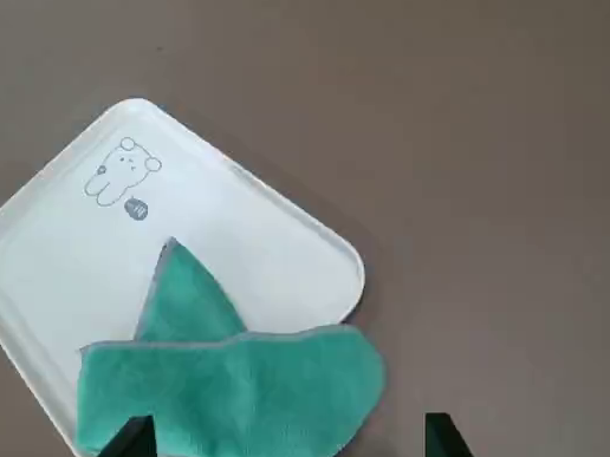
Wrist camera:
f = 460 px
[request] How far from the tips of my gripper is the fluffy teal-green terry cloth located at column 266, row 405?
[reply] 11.1 cm
